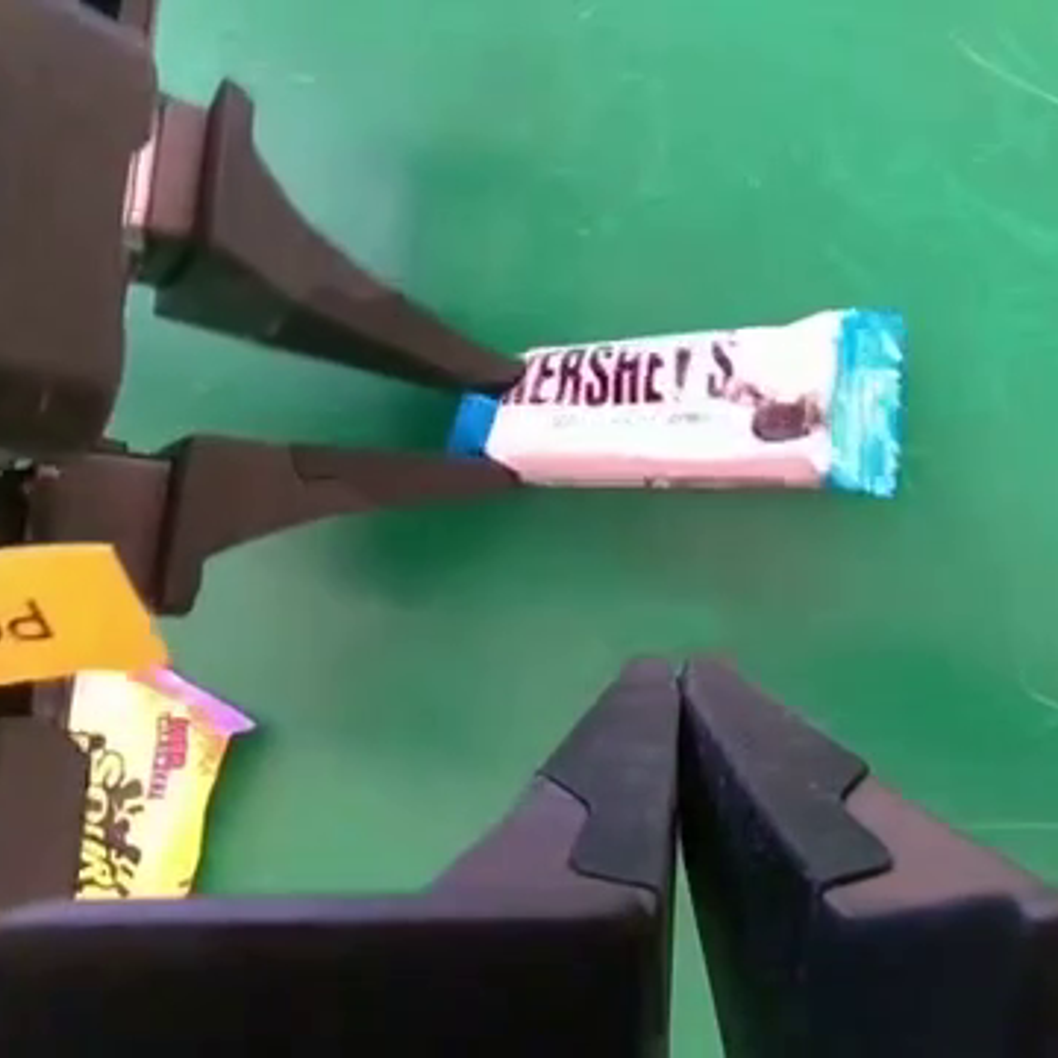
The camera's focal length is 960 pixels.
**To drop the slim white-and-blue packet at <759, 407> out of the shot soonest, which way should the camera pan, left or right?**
left

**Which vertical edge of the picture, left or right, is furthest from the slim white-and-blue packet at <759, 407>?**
left

